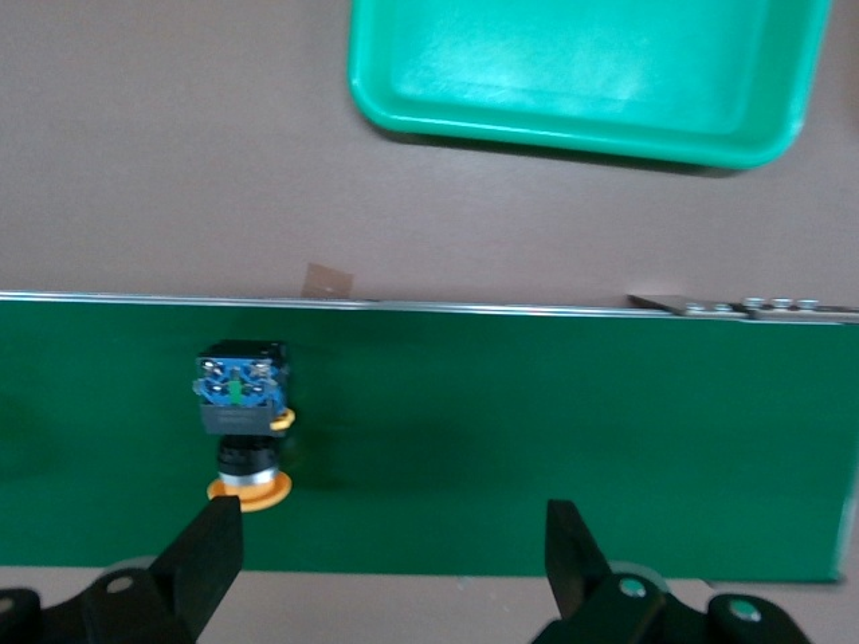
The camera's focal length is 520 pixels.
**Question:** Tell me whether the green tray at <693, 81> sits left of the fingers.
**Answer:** No

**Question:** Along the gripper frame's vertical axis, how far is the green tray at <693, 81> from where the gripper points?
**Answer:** Shift 18.5 cm up.

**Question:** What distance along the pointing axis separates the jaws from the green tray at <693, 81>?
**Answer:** The green tray at <693, 81> is 15.8 cm ahead.

